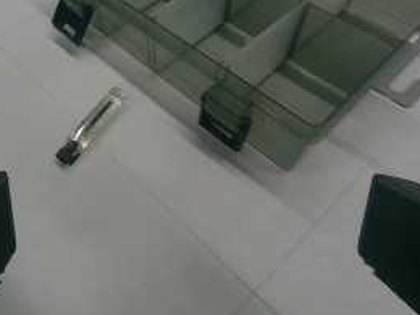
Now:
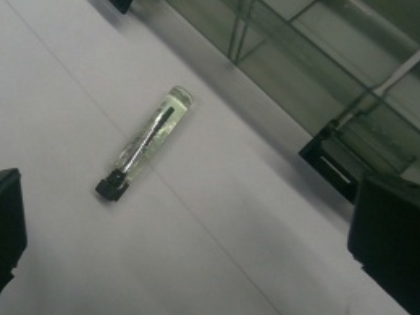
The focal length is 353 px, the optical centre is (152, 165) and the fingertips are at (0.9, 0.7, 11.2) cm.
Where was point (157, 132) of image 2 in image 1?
[100, 117]
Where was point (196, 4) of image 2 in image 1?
[130, 39]
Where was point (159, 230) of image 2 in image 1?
[102, 181]
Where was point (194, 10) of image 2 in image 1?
[129, 43]
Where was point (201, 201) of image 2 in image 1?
[132, 161]
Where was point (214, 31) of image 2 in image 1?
[141, 54]
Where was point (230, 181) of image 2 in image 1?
[152, 147]
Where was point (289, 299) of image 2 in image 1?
[196, 221]
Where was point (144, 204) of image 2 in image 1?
[91, 165]
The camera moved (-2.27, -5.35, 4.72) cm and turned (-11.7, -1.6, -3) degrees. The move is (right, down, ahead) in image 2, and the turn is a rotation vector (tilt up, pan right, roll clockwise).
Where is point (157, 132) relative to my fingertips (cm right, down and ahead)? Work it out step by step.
In image 1: (100, 117)
Lens distortion: small
Corrected for the turn = (100, 117) rotated by (11.7, 1.6, 3) degrees = (112, 38)
Shift in y = 38 - 132 = -94 px
Pixels from centre = 38 - 165 = -127 px
Depth = (focal length * move down - pixels from centre * move ahead) / shift = (353 * (-5.35) - (-127) * 4.72) / (-94) = (-1888.55 - (-599.44)) / (-94) = -1289.11 / (-94) = 13.7 cm
Right of the camera = (x - centre x) * depth / focal length = (157 - 152) * 13.7 / 353 = 0.2 cm
Down from the camera = (y - centre y) * depth / focal length = (132 - 165) * 13.7 / 353 = -1.3 cm
From the fingertips = (right, down, depth) - fingertips = (0.2, -1.3, 13.7) - (0.9, 0.7, 11.2) = (-0.7, -2.0, 2.5) cm
Would closing now pinch that exact spot? no
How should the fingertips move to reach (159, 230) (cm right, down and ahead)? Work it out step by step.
In image 1: (102, 181)
Lens distortion: small
Corrected for the turn = (102, 181) rotated by (11.7, 1.6, 3) degrees = (113, 106)
Shift in y = 106 - 230 = -124 px
Pixels from centre = 106 - 165 = -59 px
Depth = (focal length * move down - pixels from centre * move ahead) / shift = (353 * (-5.35) - (-59) * 4.72) / (-124) = (-1888.55 - (-278.48)) / (-124) = -1610.07 / (-124) = 13.0 cm
Right of the camera = (x - centre x) * depth / focal length = (159 - 152) * 13.0 / 353 = 0.3 cm
Down from the camera = (y - centre y) * depth / focal length = (230 - 165) * 13.0 / 353 = 2.4 cm
From the fingertips = (right, down, depth) - fingertips = (0.3, 2.4, 13.0) - (0.9, 0.7, 11.2) = (-0.6, 1.7, 1.8) cm
Would closing now pinch that exact spot? no
